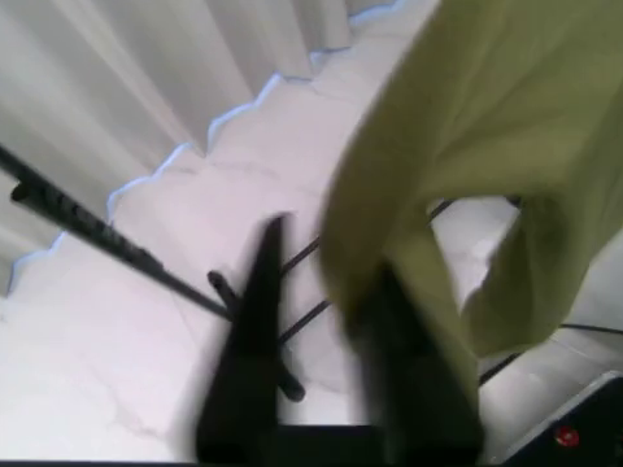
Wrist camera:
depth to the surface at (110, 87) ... 43.5 inches
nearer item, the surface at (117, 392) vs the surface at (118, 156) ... The surface at (117, 392)
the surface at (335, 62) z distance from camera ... 55.8 inches
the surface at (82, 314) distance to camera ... 47.1 inches
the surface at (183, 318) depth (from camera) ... 44.6 inches
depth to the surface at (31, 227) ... 49.1 inches
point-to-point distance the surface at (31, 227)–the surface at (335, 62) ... 43.8 inches
